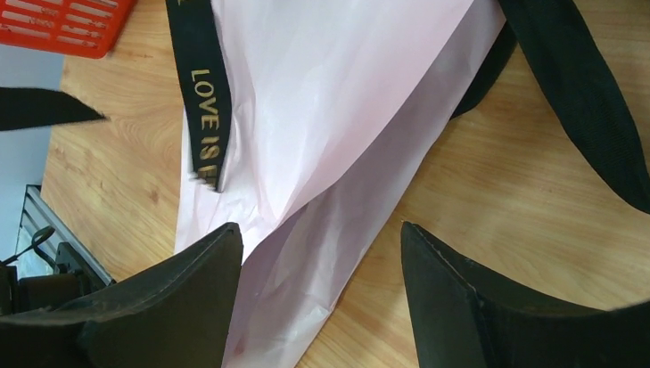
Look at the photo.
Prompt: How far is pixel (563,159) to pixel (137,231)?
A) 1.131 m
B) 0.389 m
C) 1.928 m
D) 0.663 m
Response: B

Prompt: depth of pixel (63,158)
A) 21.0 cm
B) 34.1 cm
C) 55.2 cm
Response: C

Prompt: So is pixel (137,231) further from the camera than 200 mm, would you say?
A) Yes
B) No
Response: A

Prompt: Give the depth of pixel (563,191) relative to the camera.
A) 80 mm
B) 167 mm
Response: B

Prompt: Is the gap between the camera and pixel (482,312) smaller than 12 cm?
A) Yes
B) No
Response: A

